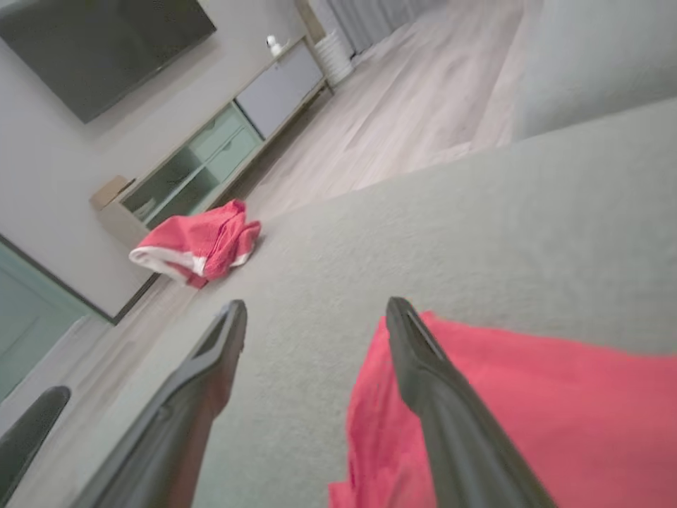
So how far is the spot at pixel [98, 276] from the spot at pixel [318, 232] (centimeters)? Roughly 204.5 centimeters.
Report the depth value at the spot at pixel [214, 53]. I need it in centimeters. Around 261.2 centimeters.
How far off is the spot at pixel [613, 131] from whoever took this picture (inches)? About 10.6 inches from the camera.
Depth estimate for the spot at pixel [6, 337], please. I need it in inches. It's 80.1 inches away.
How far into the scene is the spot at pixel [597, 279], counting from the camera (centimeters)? It's about 18.1 centimeters away.
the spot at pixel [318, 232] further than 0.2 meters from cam Yes
